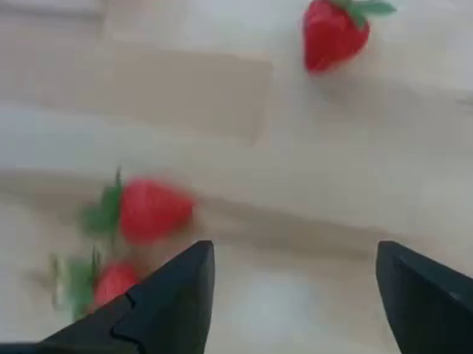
<question>Camera's view: is leftward or rightward the way to push the strawberry at [336, 27] so it ends up touching the red fruit at [157, 208]?</question>
<answer>leftward</answer>
<question>Knock the strawberry at [336, 27] into the red fruit at [157, 208]: which way does the red fruit at [157, 208] go on camera, left or right?</question>
<answer>left</answer>
<question>Turn the image a quarter turn counterclockwise. Which of the red fruit at [157, 208] or the strawberry at [336, 27] would then be further left?</question>
<answer>the strawberry</answer>
